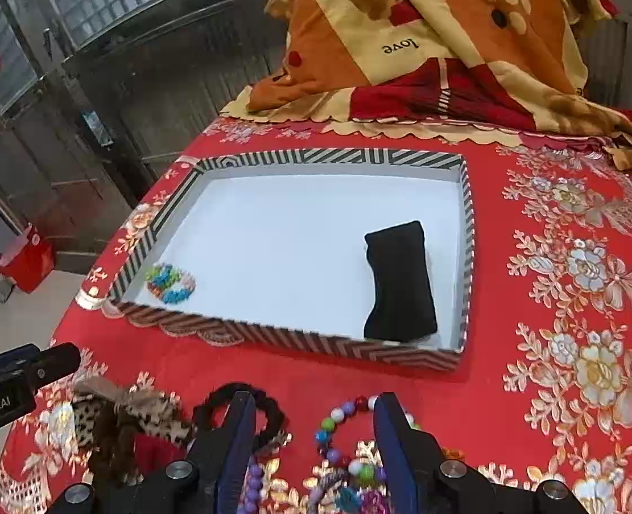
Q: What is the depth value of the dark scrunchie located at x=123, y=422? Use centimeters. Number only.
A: 23.5
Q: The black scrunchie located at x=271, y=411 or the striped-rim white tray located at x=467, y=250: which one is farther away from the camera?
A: striped-rim white tray
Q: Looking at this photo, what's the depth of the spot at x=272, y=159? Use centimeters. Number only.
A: 41.8
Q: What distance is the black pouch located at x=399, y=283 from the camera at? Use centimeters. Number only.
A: 25.1
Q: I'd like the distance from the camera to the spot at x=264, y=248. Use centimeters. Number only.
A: 35.3
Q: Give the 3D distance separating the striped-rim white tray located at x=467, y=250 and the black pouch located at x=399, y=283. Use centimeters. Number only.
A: 7.0
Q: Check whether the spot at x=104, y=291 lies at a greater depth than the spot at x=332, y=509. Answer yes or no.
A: yes
